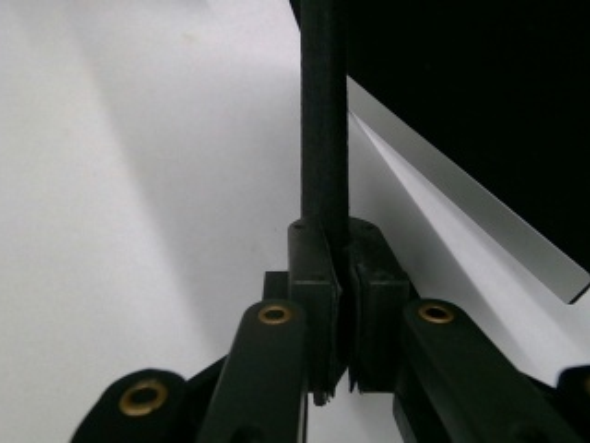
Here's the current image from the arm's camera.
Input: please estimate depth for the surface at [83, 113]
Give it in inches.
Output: 8.3
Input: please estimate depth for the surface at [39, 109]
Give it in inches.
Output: 8.4
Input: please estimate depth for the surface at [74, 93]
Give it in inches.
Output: 8.5
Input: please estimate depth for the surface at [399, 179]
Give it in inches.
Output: 7.4
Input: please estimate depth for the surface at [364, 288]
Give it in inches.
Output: 3.0
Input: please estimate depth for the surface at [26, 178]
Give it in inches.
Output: 7.7
